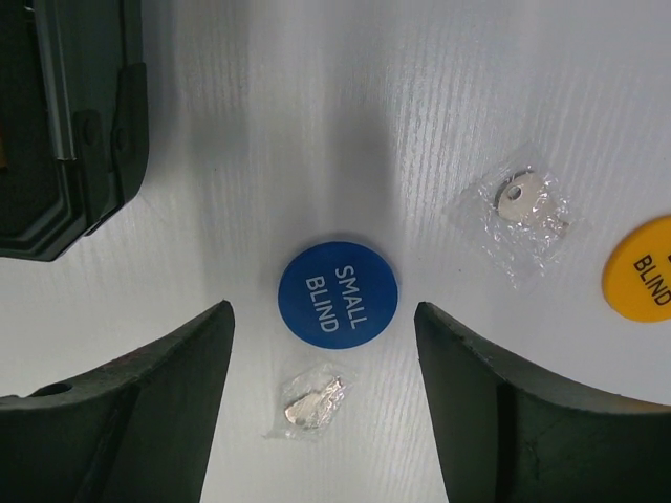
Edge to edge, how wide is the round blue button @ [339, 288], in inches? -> The round blue button @ [339, 288]: about 1.9in.
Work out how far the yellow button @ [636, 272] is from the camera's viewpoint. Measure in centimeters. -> Around 16.7cm.
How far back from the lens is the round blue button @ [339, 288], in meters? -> About 0.165m from the camera.
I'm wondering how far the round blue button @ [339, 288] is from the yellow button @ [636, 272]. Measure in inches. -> About 4.8in, straight-line.
